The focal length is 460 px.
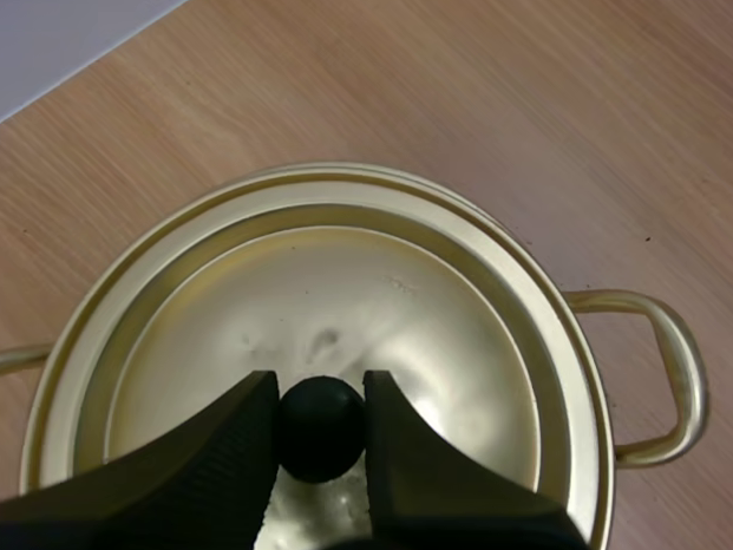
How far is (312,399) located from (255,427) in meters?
0.019

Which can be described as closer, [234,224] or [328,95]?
[234,224]

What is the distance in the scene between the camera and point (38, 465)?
0.137m

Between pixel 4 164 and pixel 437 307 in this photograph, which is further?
pixel 4 164

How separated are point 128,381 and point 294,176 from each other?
0.278 ft

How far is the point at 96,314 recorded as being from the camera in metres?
0.145

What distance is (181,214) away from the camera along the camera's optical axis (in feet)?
0.491

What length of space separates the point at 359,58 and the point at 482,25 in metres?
0.074

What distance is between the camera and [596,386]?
13.6cm

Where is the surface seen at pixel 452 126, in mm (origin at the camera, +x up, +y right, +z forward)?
(79, 46, 244)

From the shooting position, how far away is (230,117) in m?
0.241

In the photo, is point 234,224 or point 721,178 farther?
point 721,178

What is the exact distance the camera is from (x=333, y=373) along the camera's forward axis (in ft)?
0.462

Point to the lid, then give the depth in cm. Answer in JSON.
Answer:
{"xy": [340, 288], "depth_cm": 14.8}

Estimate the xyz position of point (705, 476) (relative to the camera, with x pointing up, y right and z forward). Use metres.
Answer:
(-0.093, 0.156, 0.208)

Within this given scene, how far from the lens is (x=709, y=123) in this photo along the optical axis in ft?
0.817

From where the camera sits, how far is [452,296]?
5.76 inches

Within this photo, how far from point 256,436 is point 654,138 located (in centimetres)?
25.6
